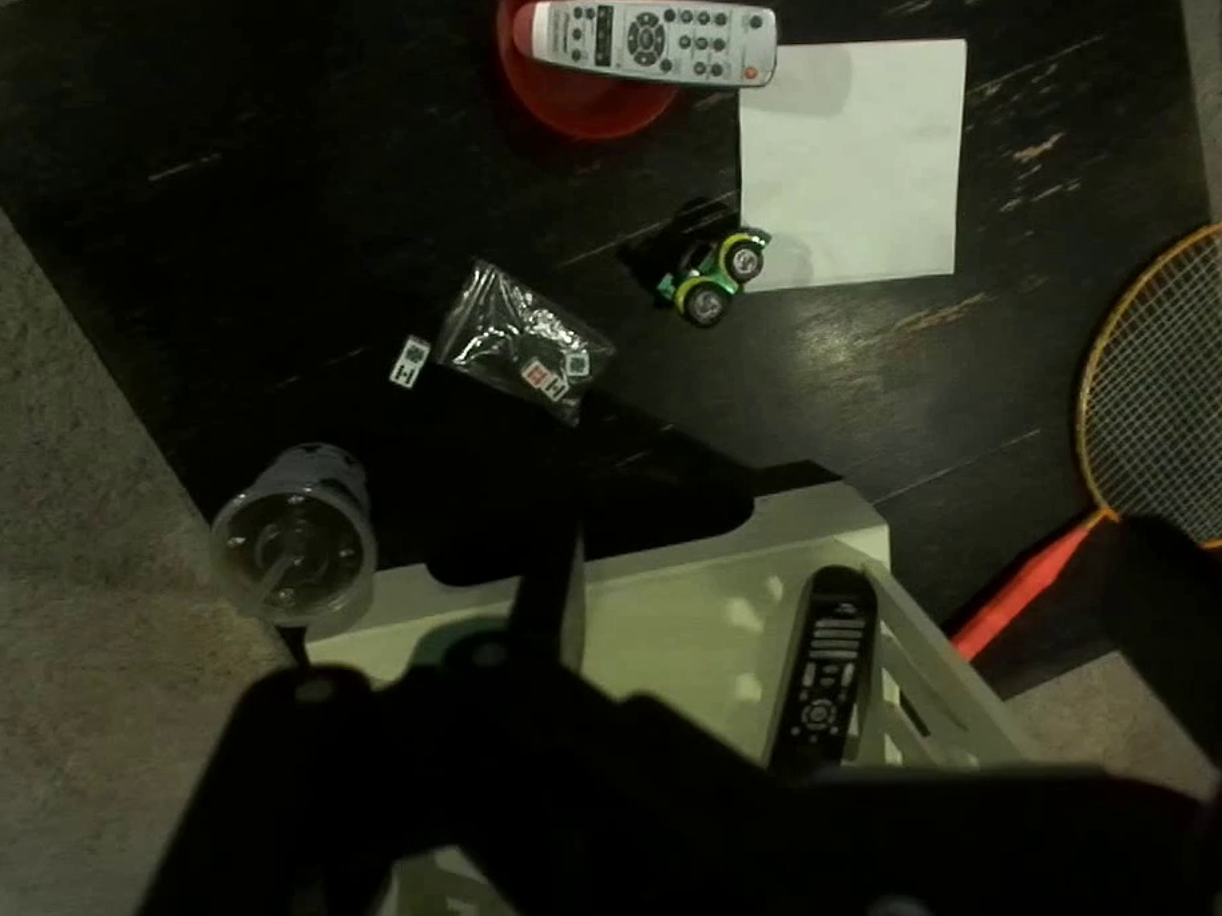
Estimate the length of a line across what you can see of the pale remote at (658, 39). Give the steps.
Physical size ≈ 16.6 cm
Endpoints: (514, 26), (776, 51)
Size in the image = √((776 − 514)² + (51 − 26)²) = 263 px
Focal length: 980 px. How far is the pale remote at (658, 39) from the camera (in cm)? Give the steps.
Distance from the camera = focal length × physical size ÷ size in the image = 980 × 16.6 ÷ 263 = 61.9 cm
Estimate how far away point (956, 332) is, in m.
0.776
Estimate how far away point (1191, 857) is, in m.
0.075
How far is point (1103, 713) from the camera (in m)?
1.465
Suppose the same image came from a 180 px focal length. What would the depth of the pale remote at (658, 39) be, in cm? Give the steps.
Distance from the camera = focal length × physical size ÷ size in the image = 180 × 16.6 ÷ 263 = 11.4 cm
